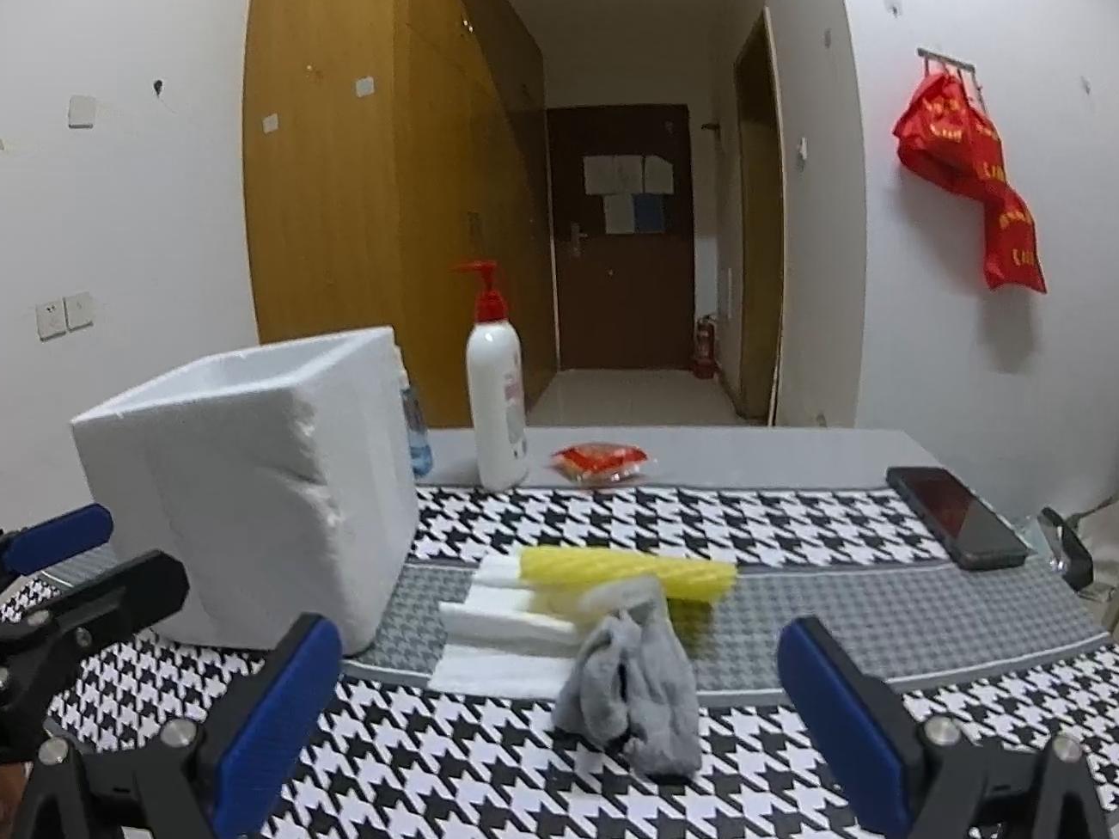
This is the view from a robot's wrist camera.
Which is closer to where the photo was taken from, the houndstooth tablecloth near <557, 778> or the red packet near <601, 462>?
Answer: The houndstooth tablecloth is the nearer one.
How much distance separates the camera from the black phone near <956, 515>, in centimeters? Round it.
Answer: 35 cm from the camera.
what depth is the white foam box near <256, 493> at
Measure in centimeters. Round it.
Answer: Around 23 cm.
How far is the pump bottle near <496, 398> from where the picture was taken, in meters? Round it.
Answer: It's 0.44 m away.
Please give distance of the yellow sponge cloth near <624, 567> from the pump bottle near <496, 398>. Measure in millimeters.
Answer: Roughly 224 mm.
